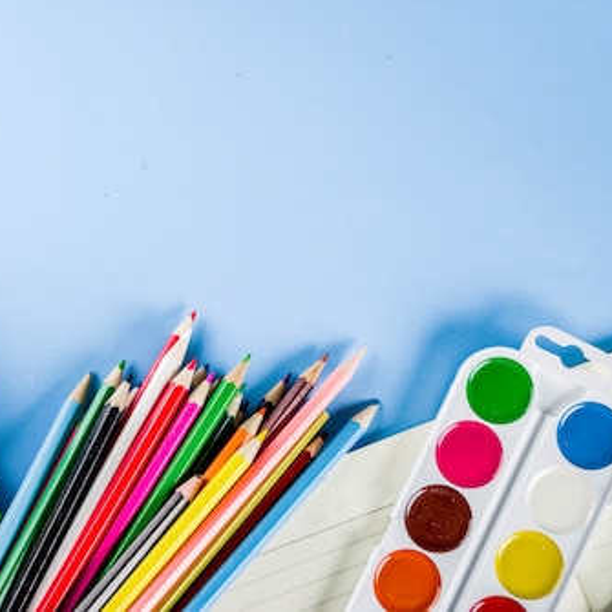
Give me the depth of the colored pencil at pixel 125,441. Report lengths in centimeters.

Estimated at 41.7 cm.

For this image, determine the depth of the green colored pencil at pixel 187,452. Report lengths in centimeters.

Its depth is about 41.4 cm.

What's the range from the camera to point 344,337 (centimeters)?

Roughly 43.5 cm.

From where this photo was taken, how far away is point 400,315 (centimeters)?

Looks like 43.4 cm.

Please estimate how far the colored pencil at pixel 125,441 lies from point 466,64. Report lengths in centimeters.

It's about 17.5 cm.

